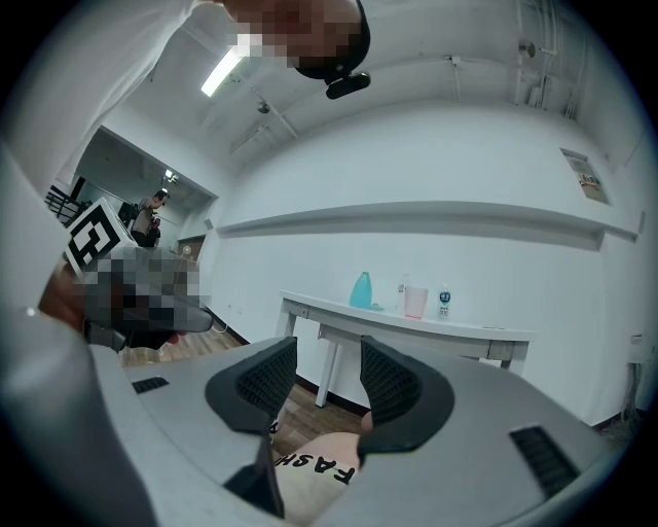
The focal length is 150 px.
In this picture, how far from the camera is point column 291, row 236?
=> Approximately 1561 mm.
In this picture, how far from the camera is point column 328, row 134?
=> Approximately 1633 mm.
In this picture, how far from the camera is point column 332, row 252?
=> Approximately 1268 mm.
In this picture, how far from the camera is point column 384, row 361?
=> Approximately 79 mm.
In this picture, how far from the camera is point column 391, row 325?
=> Approximately 375 mm.
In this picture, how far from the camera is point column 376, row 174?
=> Approximately 1110 mm.
